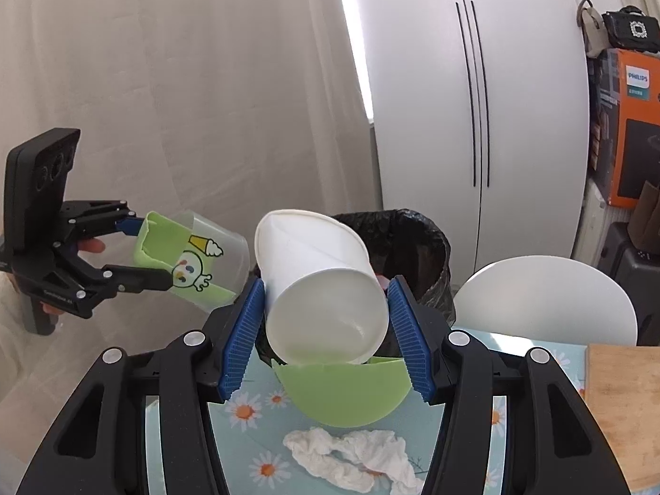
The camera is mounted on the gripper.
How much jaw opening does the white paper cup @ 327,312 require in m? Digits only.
0.045
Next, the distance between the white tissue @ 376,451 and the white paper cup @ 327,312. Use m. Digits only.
0.283
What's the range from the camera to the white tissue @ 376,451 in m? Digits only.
0.248
